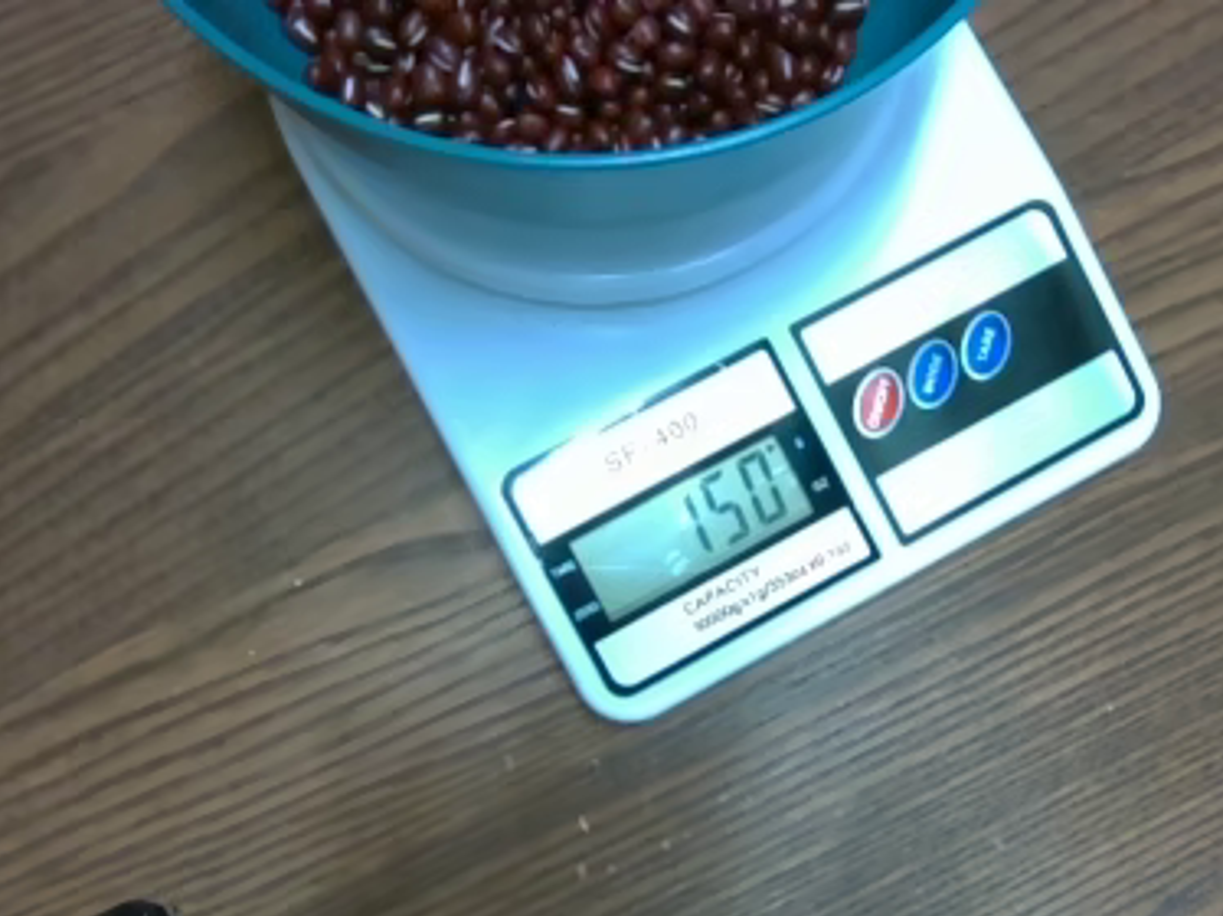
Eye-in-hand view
In this image, the depth of the scale at pixel (x=760, y=410) is roughly 9.3 in.
The display at pixel (x=730, y=505) is roughly 0.8 in across.
The estimate for the length of the display at pixel (x=730, y=505) is 2.0 in.
From where the picture was taken, the display at pixel (x=730, y=505) is about 9.3 in away.
